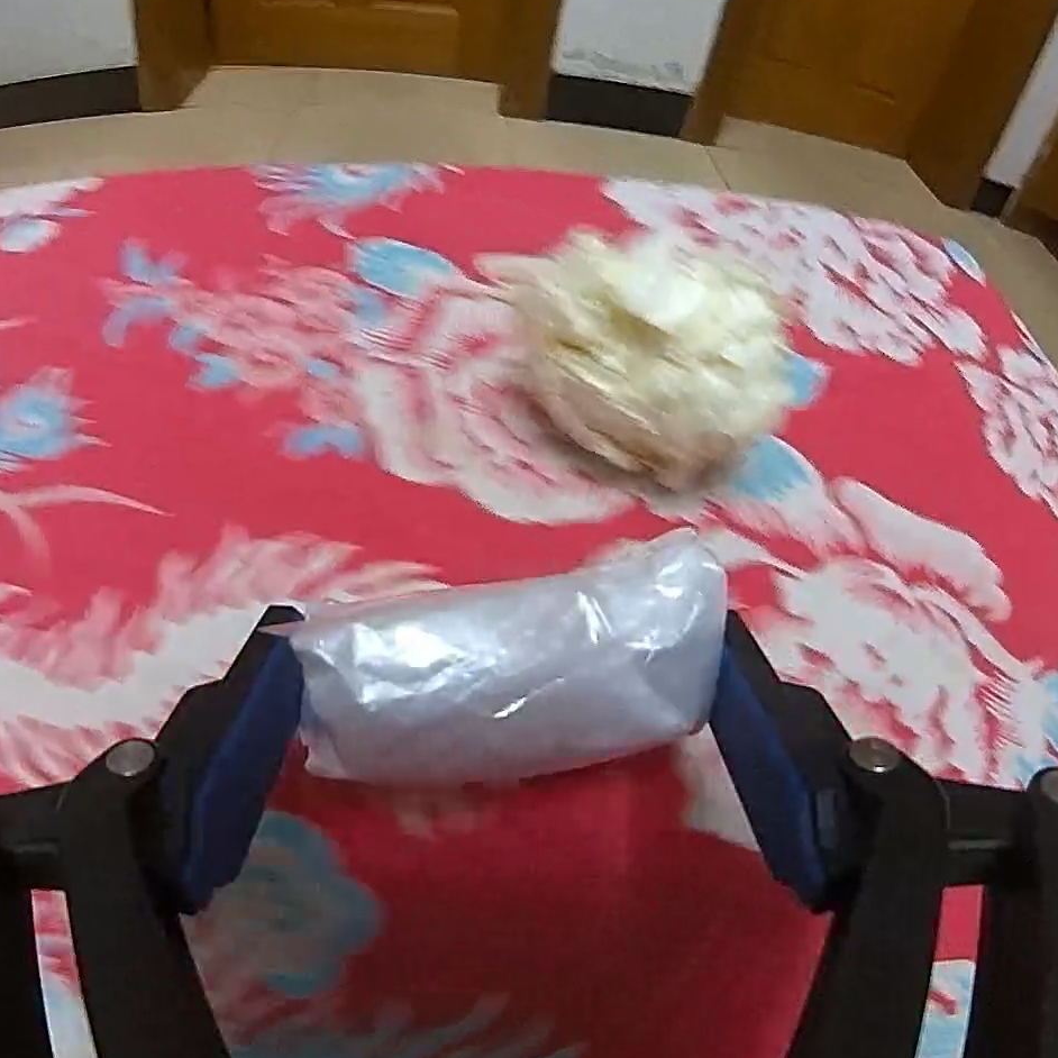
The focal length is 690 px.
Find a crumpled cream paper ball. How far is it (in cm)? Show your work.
Location: (655, 372)
Endpoints: (525, 391), (785, 317)
Size in the image = sqrt((785 - 525)^2 + (391 - 317)^2) = 270 px
Physical size: about 6.6 cm
Depth = focal length * physical size / size in the image = 690 * 6.6 / 270 = 16.9 cm
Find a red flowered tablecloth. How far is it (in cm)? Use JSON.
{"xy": [520, 888], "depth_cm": 11.5}
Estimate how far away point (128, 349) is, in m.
0.19
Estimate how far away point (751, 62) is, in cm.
159.2
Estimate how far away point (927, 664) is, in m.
0.15
